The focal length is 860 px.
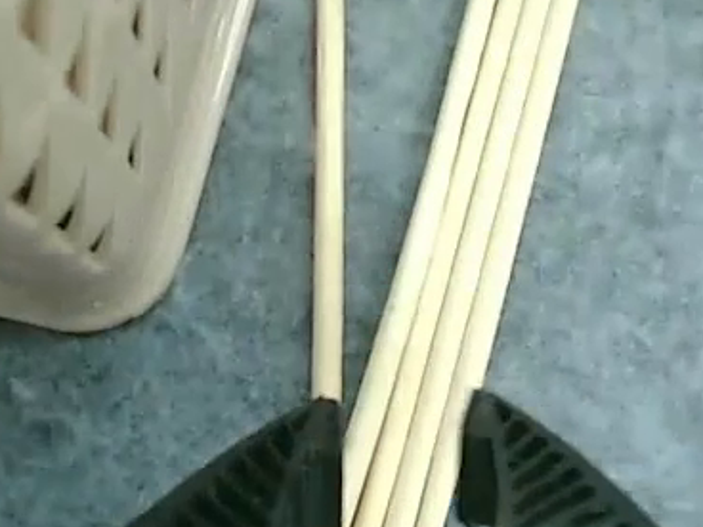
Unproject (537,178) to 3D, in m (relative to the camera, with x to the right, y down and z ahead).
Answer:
(0.038, -0.017, 0.172)

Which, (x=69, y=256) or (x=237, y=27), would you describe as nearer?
(x=69, y=256)

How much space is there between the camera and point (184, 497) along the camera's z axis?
0.342ft

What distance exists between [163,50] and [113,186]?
0.081 ft

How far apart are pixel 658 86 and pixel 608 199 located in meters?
0.028

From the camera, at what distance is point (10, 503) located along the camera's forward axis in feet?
0.518

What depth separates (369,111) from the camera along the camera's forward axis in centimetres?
17.5

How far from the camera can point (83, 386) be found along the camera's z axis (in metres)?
0.162

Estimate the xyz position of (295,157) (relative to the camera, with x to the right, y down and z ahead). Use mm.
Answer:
(-11, -21, 172)

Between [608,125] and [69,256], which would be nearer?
[69,256]

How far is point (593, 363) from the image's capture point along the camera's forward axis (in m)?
0.163

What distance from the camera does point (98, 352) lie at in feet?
0.537

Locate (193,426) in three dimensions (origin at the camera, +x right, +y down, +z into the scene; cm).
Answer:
(-2.9, 3.0, 16.0)

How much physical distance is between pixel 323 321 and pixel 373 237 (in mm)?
20

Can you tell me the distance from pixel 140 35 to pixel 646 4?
0.357ft

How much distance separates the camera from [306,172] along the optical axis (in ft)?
0.563

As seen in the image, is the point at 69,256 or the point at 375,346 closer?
the point at 69,256

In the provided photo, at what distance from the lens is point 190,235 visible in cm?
16.8

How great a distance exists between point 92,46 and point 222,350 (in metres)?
0.066

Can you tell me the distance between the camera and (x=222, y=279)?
167mm

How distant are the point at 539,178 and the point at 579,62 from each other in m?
0.028
